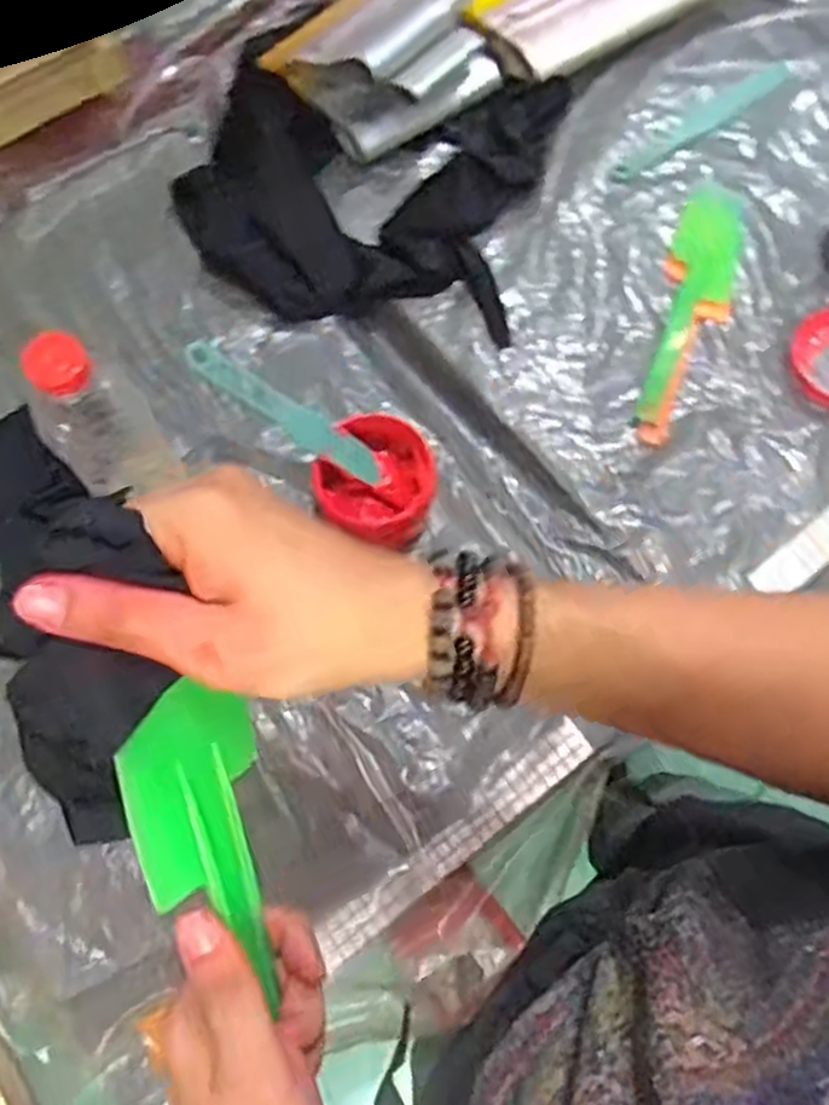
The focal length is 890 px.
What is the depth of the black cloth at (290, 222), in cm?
76.0
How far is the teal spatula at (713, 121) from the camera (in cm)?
80.7
